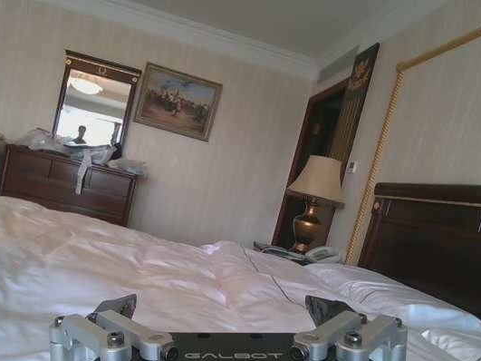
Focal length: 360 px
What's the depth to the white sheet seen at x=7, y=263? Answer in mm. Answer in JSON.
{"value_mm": 881}

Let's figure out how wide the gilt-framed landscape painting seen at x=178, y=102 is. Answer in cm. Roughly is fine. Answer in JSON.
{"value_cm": 80}

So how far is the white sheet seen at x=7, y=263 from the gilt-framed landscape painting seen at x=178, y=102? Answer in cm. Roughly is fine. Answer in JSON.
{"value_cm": 314}

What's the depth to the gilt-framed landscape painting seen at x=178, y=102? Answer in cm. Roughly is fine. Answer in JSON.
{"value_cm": 371}

